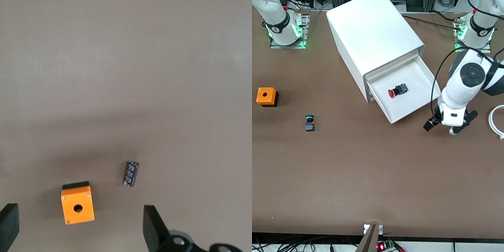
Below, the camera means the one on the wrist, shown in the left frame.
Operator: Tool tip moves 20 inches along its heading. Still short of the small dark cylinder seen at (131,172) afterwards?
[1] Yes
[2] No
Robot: 2
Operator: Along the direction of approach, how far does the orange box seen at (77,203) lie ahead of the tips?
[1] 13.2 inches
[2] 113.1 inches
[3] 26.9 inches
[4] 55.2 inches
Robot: 1
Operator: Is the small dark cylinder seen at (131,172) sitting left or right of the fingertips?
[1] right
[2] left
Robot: 1
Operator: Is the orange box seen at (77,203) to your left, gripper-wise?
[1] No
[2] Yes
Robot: 2
